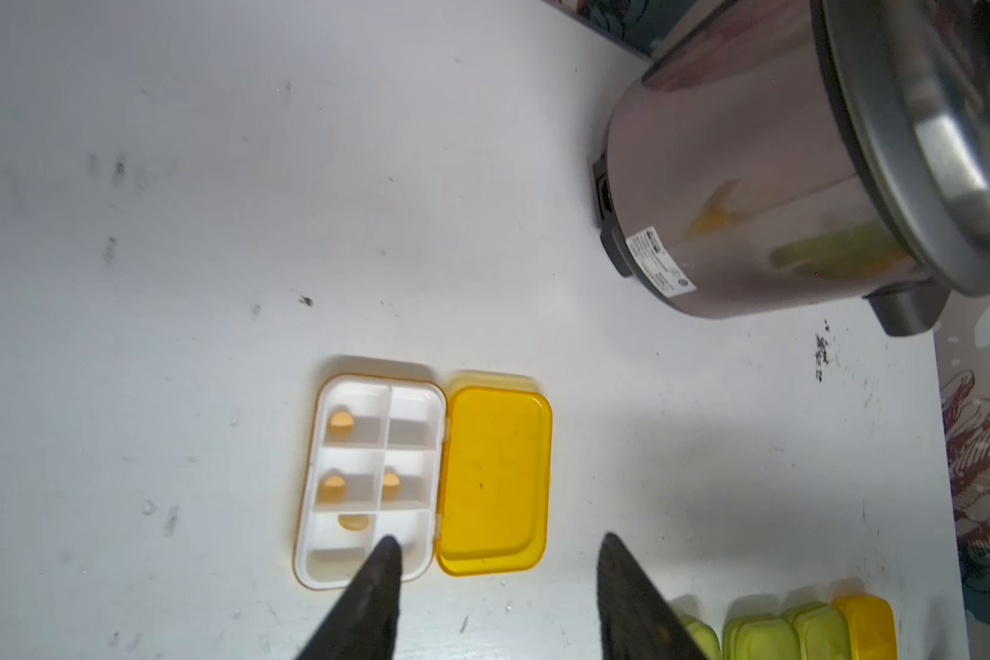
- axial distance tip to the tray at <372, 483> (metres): 0.10
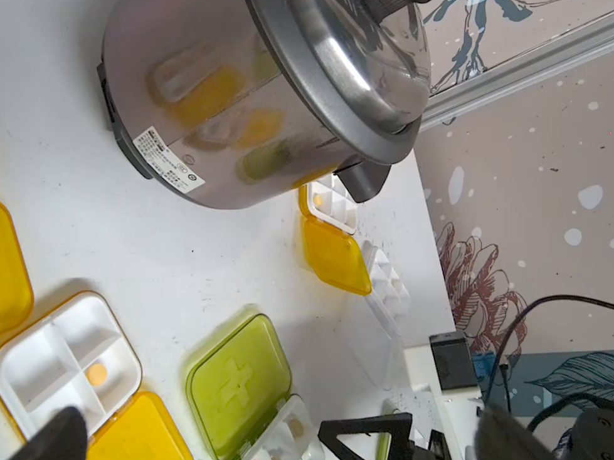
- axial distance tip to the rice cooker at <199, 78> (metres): 0.18
